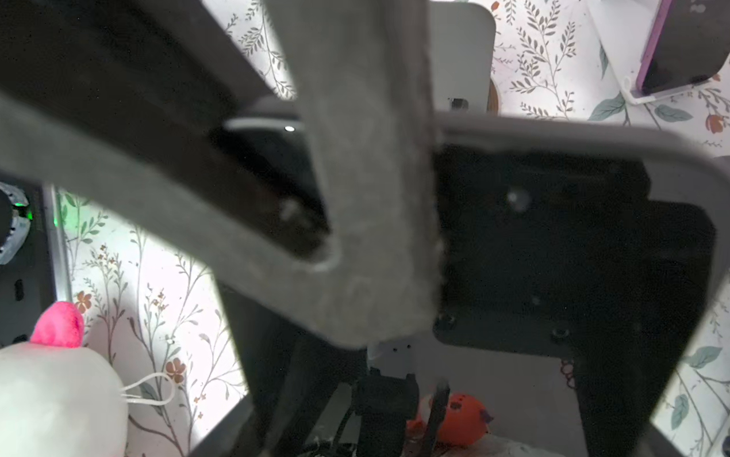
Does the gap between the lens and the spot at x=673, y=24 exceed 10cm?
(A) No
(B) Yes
(B)

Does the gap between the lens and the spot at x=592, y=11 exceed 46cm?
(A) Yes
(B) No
(B)

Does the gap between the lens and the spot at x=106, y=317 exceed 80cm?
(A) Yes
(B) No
(B)

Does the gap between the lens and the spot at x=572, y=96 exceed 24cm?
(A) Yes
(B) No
(A)

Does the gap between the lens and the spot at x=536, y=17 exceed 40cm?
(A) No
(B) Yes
(A)

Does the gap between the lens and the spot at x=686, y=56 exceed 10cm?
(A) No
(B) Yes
(B)

